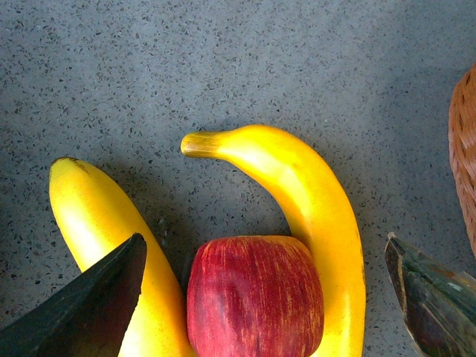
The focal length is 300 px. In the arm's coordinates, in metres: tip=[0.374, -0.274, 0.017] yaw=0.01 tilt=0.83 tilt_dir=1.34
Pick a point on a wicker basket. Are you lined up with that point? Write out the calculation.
Wicker basket: at (462, 130)
Going straight down, the gripper lands at: (234, 249)
Gap right in the picture ≈ 0.187 m
Gap up in the picture ≈ 0.097 m
Picture right, in the arm's axes = (cos(yaw), sin(yaw)) = (cos(0.01), sin(0.01)) = (1.000, 0.010)
Picture up, in the arm's axes = (-sin(yaw), cos(yaw)) = (-0.010, 1.000)
Move = gap right × picture right + gap up × picture up = 0.187 × (1.000, 0.010) + 0.097 × (-0.010, 1.000) = (0.186, 0.099) m
Target = tip + move = (0.374, -0.274) + (0.186, 0.099) = (0.560, -0.175) m
Distance to move = √(0.186² + 0.099²) = 0.211 m
Lined up (within 0.02 m)? 0.211 ≥ 0.02, so no
